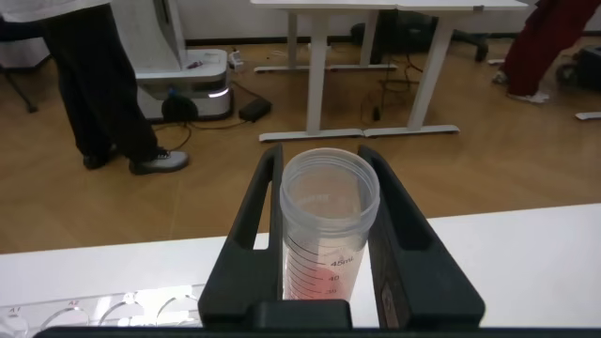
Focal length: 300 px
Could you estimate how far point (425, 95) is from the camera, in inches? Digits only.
63.3
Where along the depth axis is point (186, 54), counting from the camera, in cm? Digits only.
185.2
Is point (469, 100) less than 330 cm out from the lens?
Yes
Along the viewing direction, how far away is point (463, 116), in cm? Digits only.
194.8
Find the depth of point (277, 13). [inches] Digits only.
112.2
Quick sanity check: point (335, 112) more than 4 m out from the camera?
No
